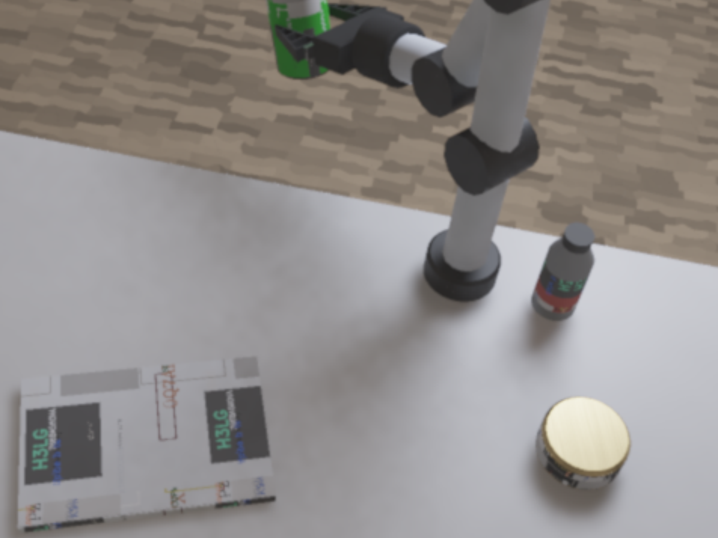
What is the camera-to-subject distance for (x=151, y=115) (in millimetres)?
2226

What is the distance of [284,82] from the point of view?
232.7cm

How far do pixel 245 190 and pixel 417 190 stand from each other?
101.1 cm

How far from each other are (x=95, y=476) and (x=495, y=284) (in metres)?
0.451

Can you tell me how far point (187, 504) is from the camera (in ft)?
3.057

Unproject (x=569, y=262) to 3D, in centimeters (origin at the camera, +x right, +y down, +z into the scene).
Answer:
(20.8, -0.6, 103.9)

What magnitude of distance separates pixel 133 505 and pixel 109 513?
0.021m

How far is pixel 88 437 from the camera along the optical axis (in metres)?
0.964

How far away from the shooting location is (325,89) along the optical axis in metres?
2.323

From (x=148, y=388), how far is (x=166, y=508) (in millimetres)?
126

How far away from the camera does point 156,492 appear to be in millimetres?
936

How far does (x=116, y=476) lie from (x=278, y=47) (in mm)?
500

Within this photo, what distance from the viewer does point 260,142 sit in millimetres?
2205

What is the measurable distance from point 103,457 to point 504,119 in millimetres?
468

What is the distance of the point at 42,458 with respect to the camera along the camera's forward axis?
94.7 centimetres

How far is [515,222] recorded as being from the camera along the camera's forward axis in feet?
6.982

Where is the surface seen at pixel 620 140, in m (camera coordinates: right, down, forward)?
(0.575, -0.282, 2.306)

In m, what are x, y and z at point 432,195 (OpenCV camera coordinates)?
(0.150, -0.151, 2.155)
